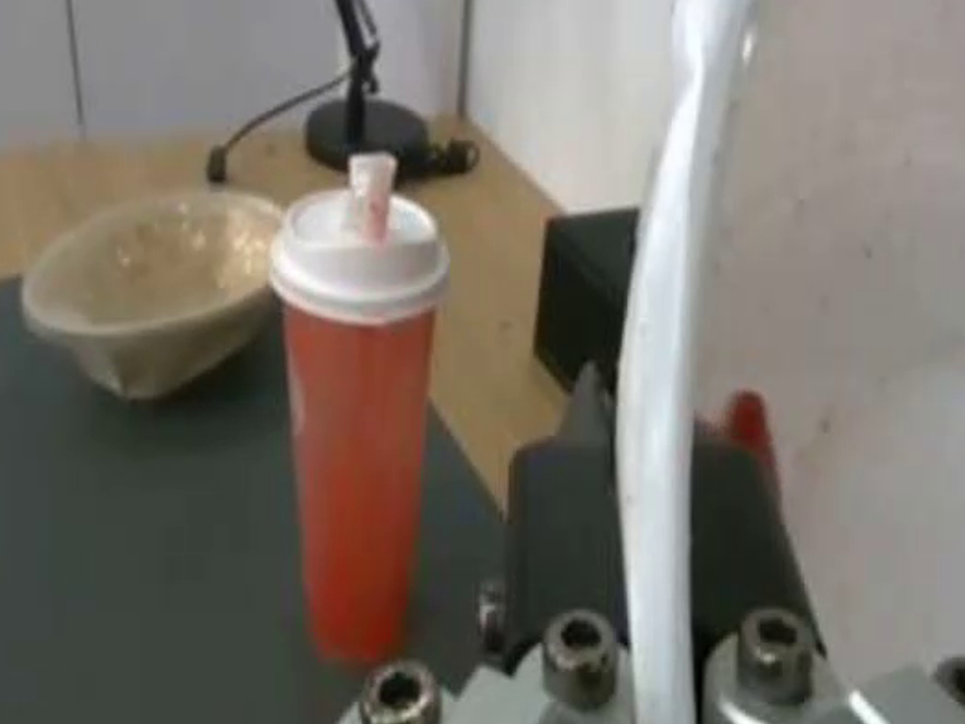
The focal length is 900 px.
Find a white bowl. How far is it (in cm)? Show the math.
Pixel: (154, 289)
Endpoints: (118, 207), (213, 366)
Apparent size = sqrt((213 - 118)^2 + (366 - 207)^2) = 185 px
Actual size ≈ 14.0 cm
Depth = focal length * actual size / apparent size = 900 * 14.0 / 185 = 68.1 cm
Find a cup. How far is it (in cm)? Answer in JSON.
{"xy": [357, 294], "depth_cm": 41.4}
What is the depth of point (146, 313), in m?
0.700
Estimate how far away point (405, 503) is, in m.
0.486
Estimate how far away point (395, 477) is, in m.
0.472
